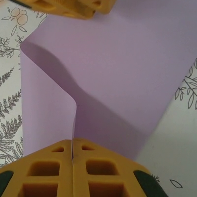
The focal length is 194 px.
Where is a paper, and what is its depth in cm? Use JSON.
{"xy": [135, 50], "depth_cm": 11.6}
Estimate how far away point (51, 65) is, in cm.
13.0
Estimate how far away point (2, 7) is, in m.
0.157
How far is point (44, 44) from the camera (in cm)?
13.6
